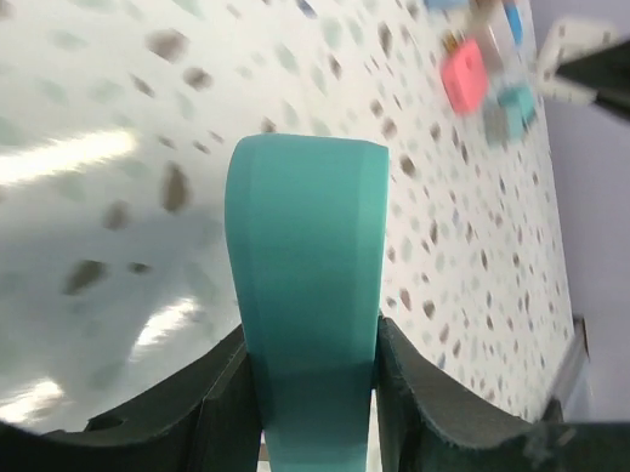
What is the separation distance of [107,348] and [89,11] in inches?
5.72

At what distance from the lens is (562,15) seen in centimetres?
64.4

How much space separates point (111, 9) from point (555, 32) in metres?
0.358

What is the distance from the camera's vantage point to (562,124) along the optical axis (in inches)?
27.27

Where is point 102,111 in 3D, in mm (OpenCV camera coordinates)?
(-92, -54, 212)

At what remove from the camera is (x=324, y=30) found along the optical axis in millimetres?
321

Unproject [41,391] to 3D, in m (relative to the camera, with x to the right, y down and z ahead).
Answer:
(-0.107, 0.061, 0.191)

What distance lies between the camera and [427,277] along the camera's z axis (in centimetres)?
41.4

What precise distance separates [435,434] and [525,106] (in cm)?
55.9

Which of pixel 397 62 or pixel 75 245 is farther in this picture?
pixel 397 62

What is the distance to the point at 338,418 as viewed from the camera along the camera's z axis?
12.1 centimetres

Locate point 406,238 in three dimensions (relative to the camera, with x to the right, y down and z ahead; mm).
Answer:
(76, 2, 389)

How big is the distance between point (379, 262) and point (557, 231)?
721 mm

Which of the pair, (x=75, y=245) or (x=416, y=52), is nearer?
(x=75, y=245)

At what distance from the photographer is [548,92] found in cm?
41.0

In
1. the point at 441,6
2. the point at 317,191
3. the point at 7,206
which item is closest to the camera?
the point at 317,191

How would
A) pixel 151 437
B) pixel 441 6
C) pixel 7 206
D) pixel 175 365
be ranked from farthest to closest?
pixel 441 6 > pixel 175 365 > pixel 7 206 > pixel 151 437

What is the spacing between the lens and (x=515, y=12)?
548mm

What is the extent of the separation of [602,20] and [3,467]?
0.777 m

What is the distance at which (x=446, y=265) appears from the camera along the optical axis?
44.0 centimetres

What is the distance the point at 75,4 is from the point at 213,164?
8.9 centimetres

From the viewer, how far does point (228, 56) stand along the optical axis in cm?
26.3

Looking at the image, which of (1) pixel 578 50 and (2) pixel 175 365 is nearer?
(2) pixel 175 365
